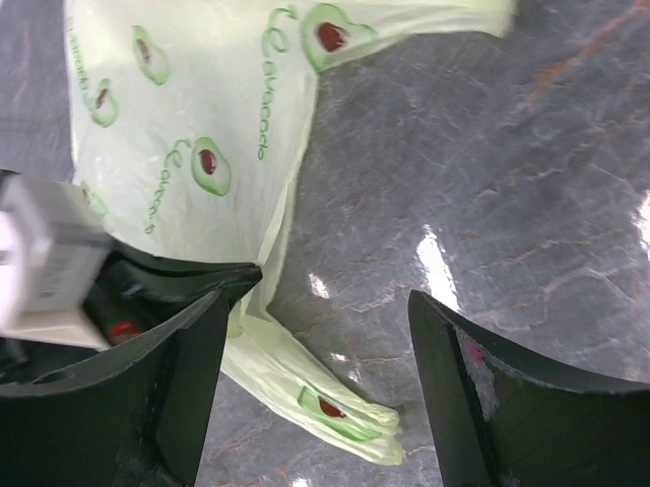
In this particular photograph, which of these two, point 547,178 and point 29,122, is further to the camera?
point 29,122

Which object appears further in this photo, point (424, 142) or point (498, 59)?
point (424, 142)

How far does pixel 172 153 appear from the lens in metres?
0.389

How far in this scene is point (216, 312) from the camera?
13.3cm

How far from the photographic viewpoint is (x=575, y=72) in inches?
7.66

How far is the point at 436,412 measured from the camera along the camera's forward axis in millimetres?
117

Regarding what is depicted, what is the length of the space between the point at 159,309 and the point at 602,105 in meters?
0.246

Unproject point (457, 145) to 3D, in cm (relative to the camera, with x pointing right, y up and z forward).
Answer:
(7.9, 5.8, 23.3)

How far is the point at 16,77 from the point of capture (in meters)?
0.569

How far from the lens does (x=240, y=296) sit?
289 mm

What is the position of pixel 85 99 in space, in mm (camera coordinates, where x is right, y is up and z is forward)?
(-282, 172, 467)

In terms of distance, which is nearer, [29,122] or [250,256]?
[250,256]

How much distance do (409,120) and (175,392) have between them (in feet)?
0.687

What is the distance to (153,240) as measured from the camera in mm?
433

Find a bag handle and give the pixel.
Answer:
(345,410)

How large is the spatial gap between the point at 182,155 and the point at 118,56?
14.3 centimetres

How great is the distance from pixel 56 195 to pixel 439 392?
0.153 meters

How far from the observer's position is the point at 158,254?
43.0 centimetres
